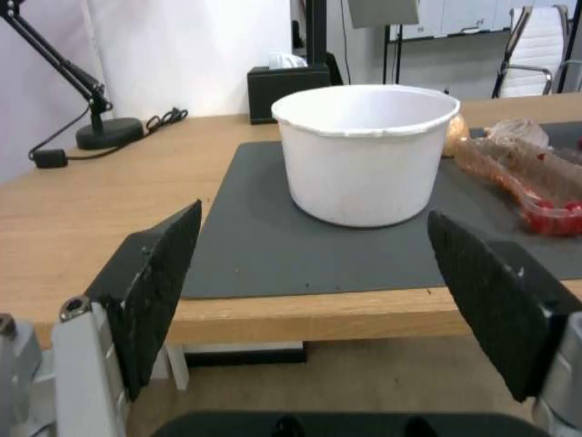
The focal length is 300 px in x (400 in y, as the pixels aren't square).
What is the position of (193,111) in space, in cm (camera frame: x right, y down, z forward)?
(-28.1, -23.2, 85.6)

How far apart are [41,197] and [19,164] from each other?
58.1cm

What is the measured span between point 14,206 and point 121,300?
1.767ft

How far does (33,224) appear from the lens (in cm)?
40.0

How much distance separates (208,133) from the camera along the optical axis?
711mm

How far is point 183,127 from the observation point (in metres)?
0.766

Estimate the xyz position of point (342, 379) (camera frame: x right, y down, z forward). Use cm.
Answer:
(22.1, 50.9, 123.6)

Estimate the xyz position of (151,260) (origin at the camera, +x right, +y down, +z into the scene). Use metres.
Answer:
(-0.041, 0.010, 0.087)

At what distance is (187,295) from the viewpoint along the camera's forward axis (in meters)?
0.273

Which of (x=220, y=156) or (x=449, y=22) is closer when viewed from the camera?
(x=220, y=156)

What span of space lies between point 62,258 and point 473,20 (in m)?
3.302

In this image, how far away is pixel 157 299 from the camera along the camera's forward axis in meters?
0.090

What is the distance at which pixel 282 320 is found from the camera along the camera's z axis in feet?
0.825

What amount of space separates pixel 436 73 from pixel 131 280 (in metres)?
3.441

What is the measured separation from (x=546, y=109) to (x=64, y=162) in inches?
42.25

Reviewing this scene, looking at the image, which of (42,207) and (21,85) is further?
(21,85)

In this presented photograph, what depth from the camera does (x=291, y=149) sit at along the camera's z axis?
336mm

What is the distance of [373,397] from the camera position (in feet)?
3.829

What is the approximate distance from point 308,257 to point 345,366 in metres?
1.100

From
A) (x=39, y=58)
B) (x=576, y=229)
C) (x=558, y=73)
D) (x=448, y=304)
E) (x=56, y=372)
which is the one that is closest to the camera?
(x=56, y=372)

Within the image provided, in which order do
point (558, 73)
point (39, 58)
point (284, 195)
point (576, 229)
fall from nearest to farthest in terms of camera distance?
point (576, 229), point (284, 195), point (39, 58), point (558, 73)

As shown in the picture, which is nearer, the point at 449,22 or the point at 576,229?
the point at 576,229

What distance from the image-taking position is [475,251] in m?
0.094
